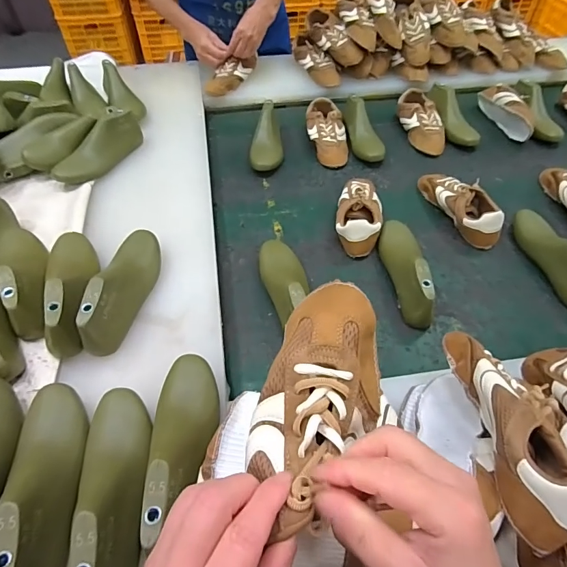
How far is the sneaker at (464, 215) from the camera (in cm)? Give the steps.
Edge pixels: (424, 175), (493, 246)
Real size across the line of sight ≈ 20.2 cm
Size in pixels = √((493 - 424)² + (246 - 175)²) = 99 px
Focal length ≈ 400 px
Distance from the camera = focal length × real size / size in pixels = 400 × 20.2 / 99 = 81.6 cm
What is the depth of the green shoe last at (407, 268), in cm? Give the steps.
Edge pixels: (388, 220), (429, 327)
Real size across the line of sight ≈ 20.2 cm
Size in pixels = √((429 - 388)² + (327 - 220)²) = 115 px
Distance from the camera = focal length × real size / size in pixels = 400 × 20.2 / 115 = 70.3 cm
